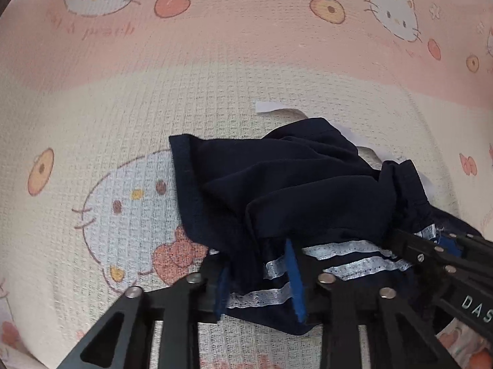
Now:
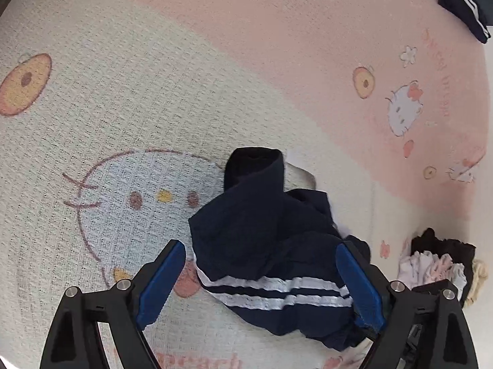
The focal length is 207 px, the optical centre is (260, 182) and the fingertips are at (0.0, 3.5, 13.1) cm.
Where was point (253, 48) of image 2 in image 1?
[191, 50]
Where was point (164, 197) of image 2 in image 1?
[137, 195]
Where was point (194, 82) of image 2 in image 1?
[144, 103]
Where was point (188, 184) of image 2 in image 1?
[154, 177]
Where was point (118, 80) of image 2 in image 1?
[92, 135]
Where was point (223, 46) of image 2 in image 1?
[163, 64]
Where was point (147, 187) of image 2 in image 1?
[123, 193]
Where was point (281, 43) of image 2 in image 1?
[219, 30]
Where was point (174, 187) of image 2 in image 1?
[143, 183]
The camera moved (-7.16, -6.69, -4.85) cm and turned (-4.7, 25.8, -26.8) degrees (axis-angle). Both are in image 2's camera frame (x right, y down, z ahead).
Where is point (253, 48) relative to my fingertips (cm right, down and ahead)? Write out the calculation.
Match in image 1: (191, 50)
Lens distortion: too large to triangulate
Depth ~ 20.6 cm
Right of the camera ~ -0.8 cm
Down from the camera ~ -15.7 cm
Offset = (right, down, depth) - fingertips = (-0.8, -15.7, 20.6) - (0.0, 3.5, 13.1) = (-0.8, -19.2, 7.5) cm
Is that point where the fingertips would close? no
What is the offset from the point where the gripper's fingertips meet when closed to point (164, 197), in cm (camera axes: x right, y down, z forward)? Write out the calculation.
Match in image 1: (137, 195)
Lens distortion: too large to triangulate
Depth ~ 13.4 cm
Right of the camera ~ -6.7 cm
Down from the camera ~ 1.1 cm
Offset = (right, down, depth) - fingertips = (-6.7, 1.1, 13.4) - (0.0, 3.5, 13.1) = (-6.7, -2.4, 0.3) cm
Is that point where the fingertips would close? no
